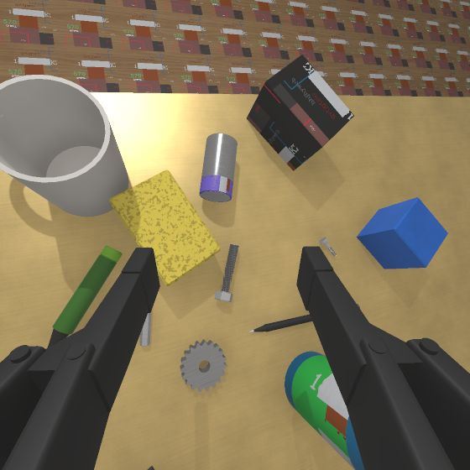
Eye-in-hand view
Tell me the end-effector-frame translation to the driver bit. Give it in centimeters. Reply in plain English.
Shift 7.5 cm to the left, 10.8 cm down and 5.2 cm forward.
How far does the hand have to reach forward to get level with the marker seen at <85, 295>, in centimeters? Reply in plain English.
The marker seen at <85, 295> is 5.7 cm ahead.
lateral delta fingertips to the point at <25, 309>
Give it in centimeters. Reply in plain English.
About 17.0 cm to the left.
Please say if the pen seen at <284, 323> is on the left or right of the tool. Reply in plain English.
That's right.
